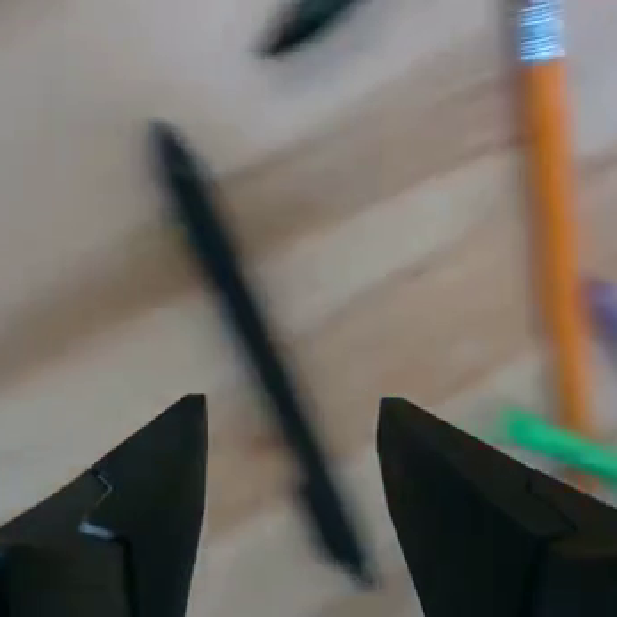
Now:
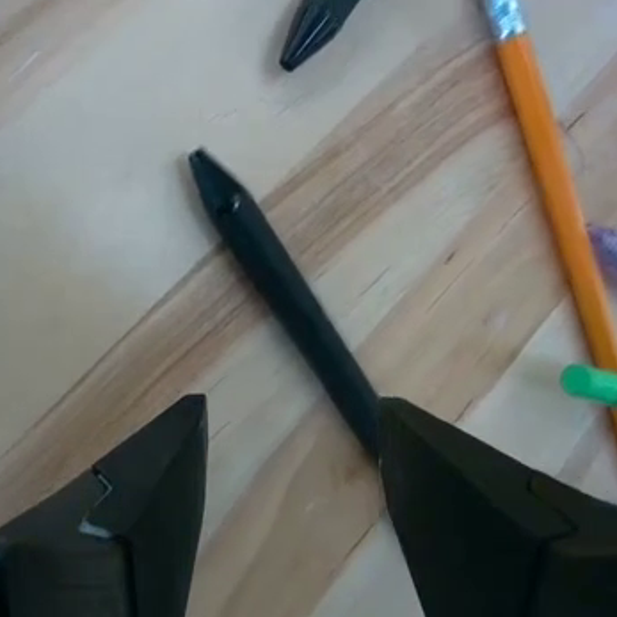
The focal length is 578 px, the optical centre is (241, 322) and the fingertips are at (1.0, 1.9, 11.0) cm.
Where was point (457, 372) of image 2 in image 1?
[398, 387]
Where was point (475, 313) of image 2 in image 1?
[431, 335]
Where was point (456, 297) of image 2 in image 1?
[414, 315]
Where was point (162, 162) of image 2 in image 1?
[119, 124]
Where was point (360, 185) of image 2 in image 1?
[335, 183]
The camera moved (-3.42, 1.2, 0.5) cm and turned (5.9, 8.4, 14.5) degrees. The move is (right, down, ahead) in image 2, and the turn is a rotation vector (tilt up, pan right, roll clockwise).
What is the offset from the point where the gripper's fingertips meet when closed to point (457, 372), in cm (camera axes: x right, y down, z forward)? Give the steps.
In image 1: (398, 387)
Lens distortion: small
With the camera's turn undone = (398, 387) rotated by (-5.9, -8.4, -14.5) degrees = (331, 414)
Shift in x = 331 - 457 = -126 px
Pixels from centre = 331 - 241 = 90 px
Depth = (focal length × move right - pixels from centre × move ahead) / shift = (578 × (-3.42) - 90 × 0.5) / (-126) = (-1976.76 - 45) / (-126) = -2021.76 / (-126) = 16.0 cm
Right of the camera = (x - centre x) × depth / focal length = (457 - 241) × 16.0 / 578 = 6.0 cm
Down from the camera = (y - centre y) × depth / focal length = (372 - 322) × 16.0 / 578 = 1.4 cm
From the fingertips = (right, down, depth) - fingertips = (6.0, 1.4, 16.0) - (1.0, 1.9, 11.0) = (5.0, -0.5, 5.0) cm
Is that point where the fingertips would close? no
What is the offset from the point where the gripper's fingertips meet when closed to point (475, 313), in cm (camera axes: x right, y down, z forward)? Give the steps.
In image 1: (431, 335)
Lens distortion: small
With the camera's turn undone = (431, 335) rotated by (-5.9, -8.4, -14.5) degrees = (347, 357)
Shift in x = 347 - 475 = -128 px
Pixels from centre = 347 - 241 = 106 px
Depth = (focal length × move right - pixels from centre × move ahead) / shift = (578 × (-3.42) - 106 × 0.5) / (-128) = (-1976.76 - 53) / (-128) = -2029.76 / (-128) = 15.9 cm
Right of the camera = (x - centre x) × depth / focal length = (475 - 241) × 15.9 / 578 = 6.4 cm
Down from the camera = (y - centre y) × depth / focal length = (313 - 322) × 15.9 / 578 = -0.2 cm
From the fingertips = (right, down, depth) - fingertips = (6.4, -0.2, 15.9) - (1.0, 1.9, 11.0) = (5.4, -2.1, 4.9) cm
Is that point where the fingertips would close? no
